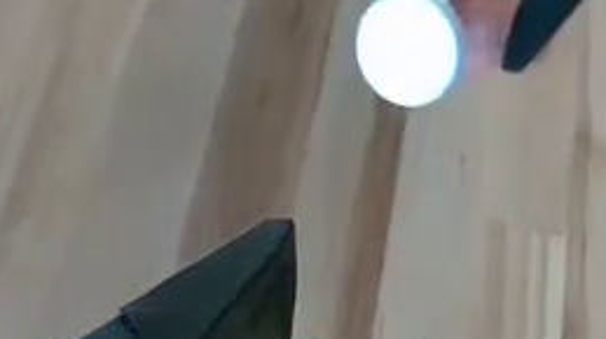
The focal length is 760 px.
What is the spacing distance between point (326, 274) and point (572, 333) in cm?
11.9

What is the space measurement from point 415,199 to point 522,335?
0.079m

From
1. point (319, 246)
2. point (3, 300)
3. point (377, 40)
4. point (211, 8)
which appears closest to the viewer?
point (377, 40)

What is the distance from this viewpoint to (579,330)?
0.345m

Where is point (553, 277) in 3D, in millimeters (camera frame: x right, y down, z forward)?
(119, 52, 352)

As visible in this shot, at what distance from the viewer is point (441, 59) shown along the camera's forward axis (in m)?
0.162

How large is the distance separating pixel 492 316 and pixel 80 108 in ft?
0.673

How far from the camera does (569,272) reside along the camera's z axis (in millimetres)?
354

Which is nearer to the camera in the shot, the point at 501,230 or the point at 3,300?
the point at 3,300

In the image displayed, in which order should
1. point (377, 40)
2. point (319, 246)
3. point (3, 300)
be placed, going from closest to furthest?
1. point (377, 40)
2. point (3, 300)
3. point (319, 246)

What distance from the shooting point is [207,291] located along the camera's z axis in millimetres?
84

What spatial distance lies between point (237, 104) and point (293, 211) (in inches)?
2.24

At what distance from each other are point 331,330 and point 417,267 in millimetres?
49

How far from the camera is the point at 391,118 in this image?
367 millimetres

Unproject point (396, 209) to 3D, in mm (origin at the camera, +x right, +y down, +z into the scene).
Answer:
(44, 18, 352)

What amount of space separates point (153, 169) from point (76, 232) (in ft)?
0.132

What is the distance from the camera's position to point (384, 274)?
341mm

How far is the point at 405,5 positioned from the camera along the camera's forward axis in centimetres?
16.5

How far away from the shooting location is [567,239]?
0.359 meters

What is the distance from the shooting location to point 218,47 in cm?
36.5

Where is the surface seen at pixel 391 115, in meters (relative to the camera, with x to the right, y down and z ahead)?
(0.044, -0.026, 0.367)

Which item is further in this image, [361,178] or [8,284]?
[361,178]
